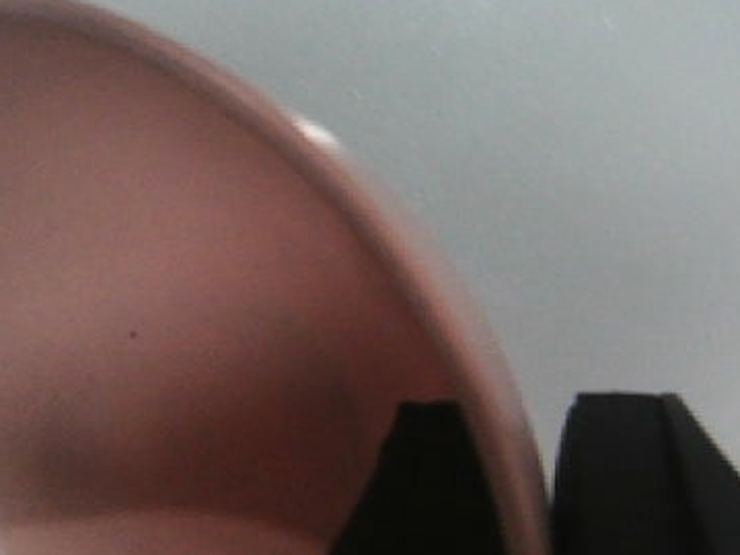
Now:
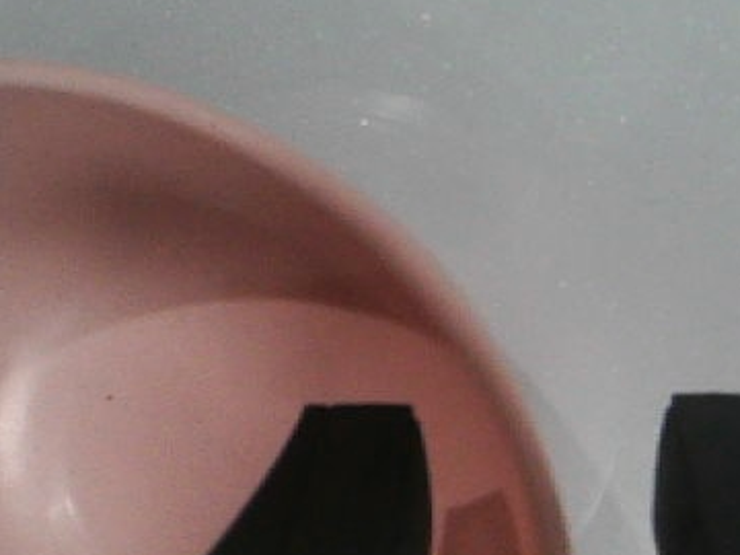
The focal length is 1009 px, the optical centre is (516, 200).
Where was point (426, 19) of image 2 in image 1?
[501, 305]
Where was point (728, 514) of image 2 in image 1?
on the gripper
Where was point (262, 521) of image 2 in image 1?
on the gripper
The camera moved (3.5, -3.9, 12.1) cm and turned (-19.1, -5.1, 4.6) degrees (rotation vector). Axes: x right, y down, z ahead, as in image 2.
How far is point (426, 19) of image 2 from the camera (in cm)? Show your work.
In image 1: (501, 305)
Lens distortion: small
Corrected for the turn = (501, 305) rotated by (19.1, 5.1, -4.6) degrees = (587, -39)
Disparity in x = 587 - 426 = 161 px
Pixels from centre = 587 - 516 = 71 px
Depth = (focal length * move right - pixels from centre * move ahead) / disparity = (1009 * 3.5 - 71 * 12.1) / 161 = (3531.5 - 859.1) / 161 = 2672.4 / 161 = 16.6 cm
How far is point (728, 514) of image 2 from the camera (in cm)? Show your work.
In image 1: it moves with the camera, so can't triangulate
Depth: about 9.4 cm
